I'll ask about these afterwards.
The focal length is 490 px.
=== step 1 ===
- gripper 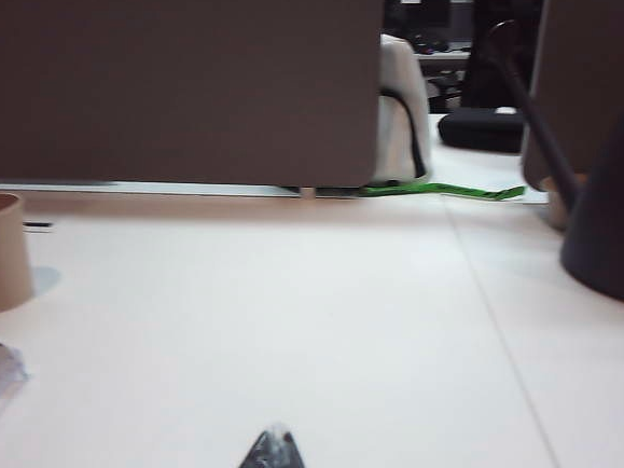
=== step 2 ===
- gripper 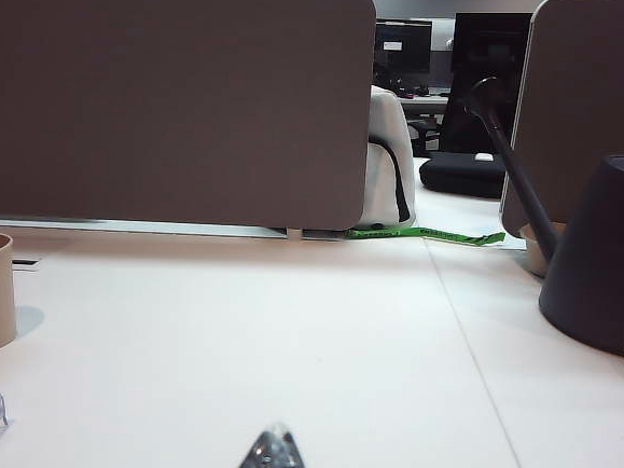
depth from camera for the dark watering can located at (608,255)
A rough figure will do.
0.45 meters.
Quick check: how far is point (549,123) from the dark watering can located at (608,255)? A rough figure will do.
0.26 meters.
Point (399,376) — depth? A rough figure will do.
0.42 meters.
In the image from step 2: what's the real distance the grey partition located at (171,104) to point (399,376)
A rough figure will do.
0.47 meters.
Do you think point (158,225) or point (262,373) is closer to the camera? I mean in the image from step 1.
Point (262,373).
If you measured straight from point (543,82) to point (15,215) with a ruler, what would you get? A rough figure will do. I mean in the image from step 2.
0.77 meters.
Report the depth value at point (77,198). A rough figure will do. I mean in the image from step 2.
0.73 meters.
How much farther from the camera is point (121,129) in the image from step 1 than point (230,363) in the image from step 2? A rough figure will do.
0.27 meters.
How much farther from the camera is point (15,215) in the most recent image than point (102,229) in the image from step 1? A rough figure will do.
0.12 meters.
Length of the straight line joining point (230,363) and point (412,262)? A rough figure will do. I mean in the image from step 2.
0.32 meters.
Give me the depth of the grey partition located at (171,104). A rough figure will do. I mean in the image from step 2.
0.67 meters.
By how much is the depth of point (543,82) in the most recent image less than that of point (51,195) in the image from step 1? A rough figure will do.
0.12 meters.
